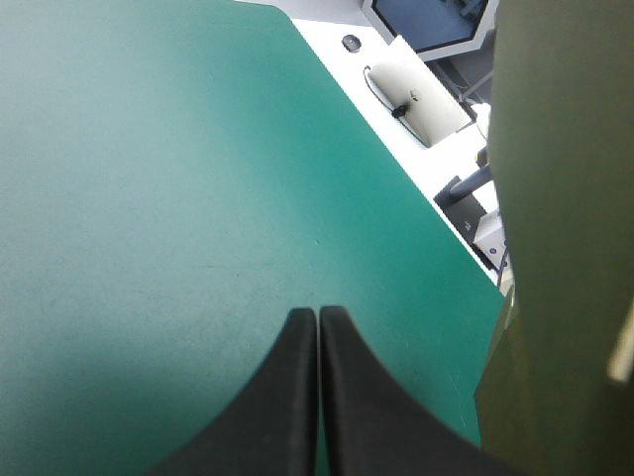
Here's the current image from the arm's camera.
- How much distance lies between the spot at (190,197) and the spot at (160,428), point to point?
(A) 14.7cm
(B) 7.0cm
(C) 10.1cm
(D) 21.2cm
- (D) 21.2cm
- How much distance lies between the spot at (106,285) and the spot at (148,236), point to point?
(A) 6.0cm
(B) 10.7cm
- (A) 6.0cm
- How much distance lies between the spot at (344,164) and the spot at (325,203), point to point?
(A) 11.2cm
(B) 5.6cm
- (A) 11.2cm
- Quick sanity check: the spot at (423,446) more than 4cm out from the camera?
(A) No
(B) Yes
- (B) Yes
